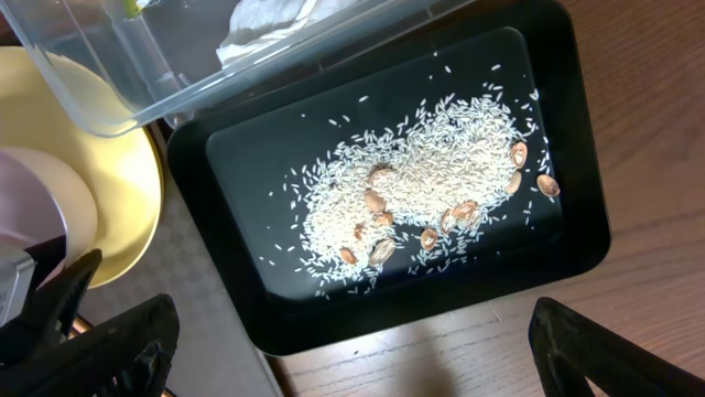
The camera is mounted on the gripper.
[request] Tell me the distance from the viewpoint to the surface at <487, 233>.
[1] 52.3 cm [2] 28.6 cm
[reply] 2
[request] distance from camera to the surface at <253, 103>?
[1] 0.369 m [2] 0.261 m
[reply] 2
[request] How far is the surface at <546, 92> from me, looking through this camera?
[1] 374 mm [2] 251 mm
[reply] 2
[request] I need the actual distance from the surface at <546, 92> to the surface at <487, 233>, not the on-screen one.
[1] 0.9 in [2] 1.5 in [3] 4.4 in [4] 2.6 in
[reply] 3
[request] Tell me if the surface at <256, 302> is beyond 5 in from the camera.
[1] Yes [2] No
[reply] 1
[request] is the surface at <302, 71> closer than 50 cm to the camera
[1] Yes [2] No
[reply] 1
